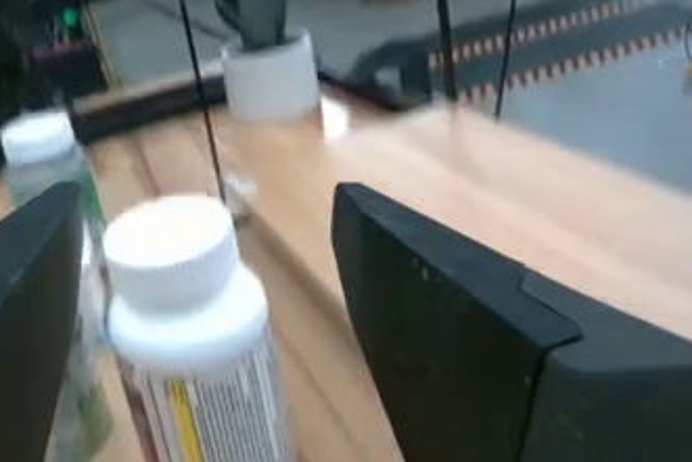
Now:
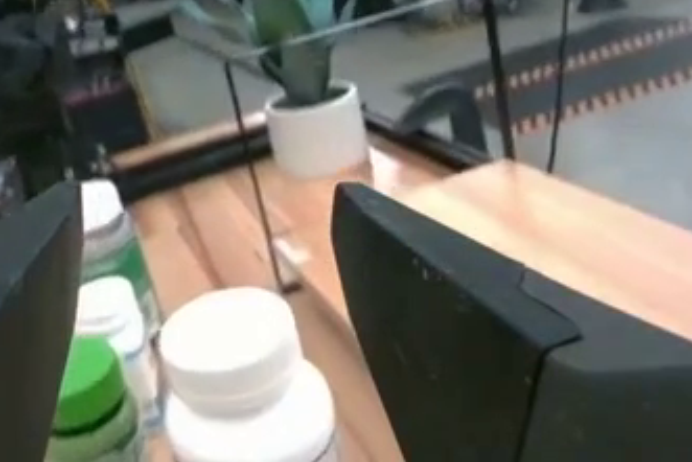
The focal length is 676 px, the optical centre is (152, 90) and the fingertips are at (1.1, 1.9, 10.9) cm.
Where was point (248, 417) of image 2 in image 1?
[185, 311]
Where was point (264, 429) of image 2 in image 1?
[200, 322]
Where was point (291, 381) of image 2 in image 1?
[227, 283]
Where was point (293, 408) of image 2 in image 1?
[229, 307]
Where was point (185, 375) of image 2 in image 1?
[123, 272]
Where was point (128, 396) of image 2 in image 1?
[79, 316]
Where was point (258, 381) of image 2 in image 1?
[194, 278]
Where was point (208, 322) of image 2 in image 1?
[149, 226]
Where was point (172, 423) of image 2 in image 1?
[112, 321]
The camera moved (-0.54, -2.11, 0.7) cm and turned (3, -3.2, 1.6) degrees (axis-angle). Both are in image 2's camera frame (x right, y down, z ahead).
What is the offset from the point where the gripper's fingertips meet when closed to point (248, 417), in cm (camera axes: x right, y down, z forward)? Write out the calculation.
Same point in image 1: (185, 311)
Lens distortion: small
With the camera's turn undone = (185, 311) rotated by (-3, 3.2, -1.6) degrees = (231, 350)
Disparity in y = 350 - 417 = -67 px
Pixels from centre = 350 - 90 = 260 px
Depth = (focal length * move down - pixels from centre * move ahead) / disparity = (676 * (-2.11) - 260 * 0.7) / (-67) = (-1426.36 - 182) / (-67) = -1608.36 / (-67) = 24.0 cm
Right of the camera = (x - centre x) * depth / focal length = (248 - 152) * 24.0 / 676 = 3.4 cm
Down from the camera = (y - centre y) * depth / focal length = (417 - 90) * 24.0 / 676 = 11.6 cm
Offset = (right, down, depth) - fingertips = (3.4, 11.6, 24.0) - (1.1, 1.9, 10.9) = (2.3, 9.7, 13.1) cm
Between the fingers? no
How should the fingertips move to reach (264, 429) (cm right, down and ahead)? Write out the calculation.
Same point in image 1: (200, 322)
Lens distortion: small
With the camera's turn undone = (200, 322) rotated by (-3, 3.2, -1.6) degrees = (247, 362)
Disparity in y = 362 - 429 = -67 px
Pixels from centre = 362 - 90 = 272 px
Depth = (focal length * move down - pixels from centre * move ahead) / disparity = (676 * (-2.11) - 272 * 0.7) / (-67) = (-1426.36 - 190.4) / (-67) = -1616.76 / (-67) = 24.1 cm
Right of the camera = (x - centre x) * depth / focal length = (264 - 152) * 24.1 / 676 = 4.0 cm
Down from the camera = (y - centre y) * depth / focal length = (429 - 90) * 24.1 / 676 = 12.1 cm
Offset = (right, down, depth) - fingertips = (4.0, 12.1, 24.1) - (1.1, 1.9, 10.9) = (2.9, 10.2, 13.2) cm
Between the fingers? no
